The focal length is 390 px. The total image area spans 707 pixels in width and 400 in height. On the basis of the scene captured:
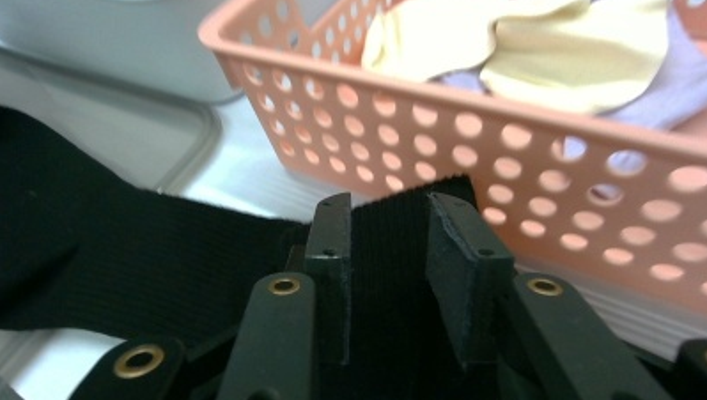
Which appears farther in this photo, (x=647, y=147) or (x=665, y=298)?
(x=665, y=298)

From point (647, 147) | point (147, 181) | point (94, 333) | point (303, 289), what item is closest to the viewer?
point (303, 289)

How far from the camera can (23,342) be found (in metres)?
0.176

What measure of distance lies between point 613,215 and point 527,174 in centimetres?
3.0

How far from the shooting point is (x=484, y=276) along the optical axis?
0.242 ft

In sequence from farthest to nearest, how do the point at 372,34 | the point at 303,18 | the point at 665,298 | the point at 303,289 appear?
the point at 372,34, the point at 303,18, the point at 665,298, the point at 303,289

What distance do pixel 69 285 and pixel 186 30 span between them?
0.144 metres

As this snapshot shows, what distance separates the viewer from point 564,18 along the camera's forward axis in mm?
193

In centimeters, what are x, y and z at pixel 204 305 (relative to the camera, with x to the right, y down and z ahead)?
(-6.5, 4.6, 16.8)

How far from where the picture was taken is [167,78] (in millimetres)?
251

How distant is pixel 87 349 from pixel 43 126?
0.164m

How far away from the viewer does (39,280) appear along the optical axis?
187mm

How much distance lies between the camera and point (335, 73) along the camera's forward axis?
0.131 meters

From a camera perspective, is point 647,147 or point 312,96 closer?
point 647,147

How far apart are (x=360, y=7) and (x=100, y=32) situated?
165 millimetres

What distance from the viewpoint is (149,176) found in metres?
0.228

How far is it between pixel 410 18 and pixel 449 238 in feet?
0.699

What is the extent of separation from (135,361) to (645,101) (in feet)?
0.764

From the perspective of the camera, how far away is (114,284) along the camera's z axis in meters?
0.178

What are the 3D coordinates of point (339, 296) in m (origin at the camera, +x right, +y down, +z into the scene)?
(-0.003, 0.019, 0.078)

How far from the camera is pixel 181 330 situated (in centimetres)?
16.2

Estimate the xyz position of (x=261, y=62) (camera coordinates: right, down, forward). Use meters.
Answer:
(-0.035, -0.052, 0.145)
